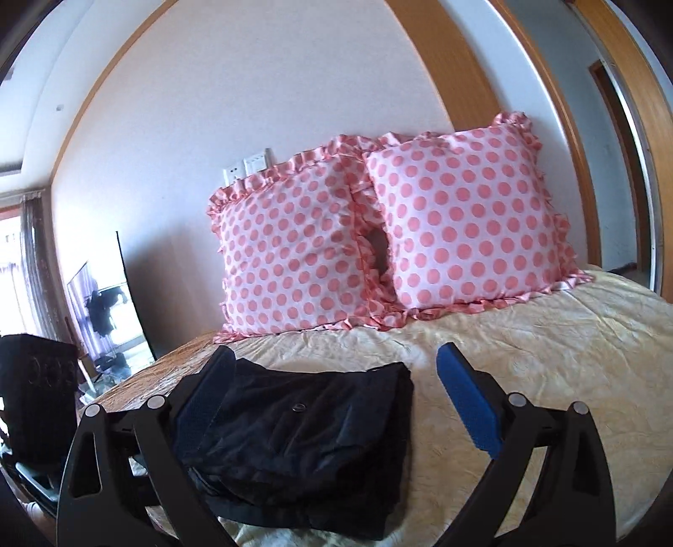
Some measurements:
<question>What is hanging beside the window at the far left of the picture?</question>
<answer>A grey curtain</answer>
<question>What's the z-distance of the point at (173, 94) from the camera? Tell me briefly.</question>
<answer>Looks like 0.760 metres.</answer>
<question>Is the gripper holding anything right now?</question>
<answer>No, its jaws are open and it doesn't appear to be holding anything.</answer>
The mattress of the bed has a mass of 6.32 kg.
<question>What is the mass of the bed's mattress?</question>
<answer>The mattress has a mass of 6.32 kg.</answer>
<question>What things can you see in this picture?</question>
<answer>There are two ruffled polka-dot pillows, a folded dark garment, a bed with a cream cover, a screen, wall sockets, a curtained window and a robot gripper.</answer>
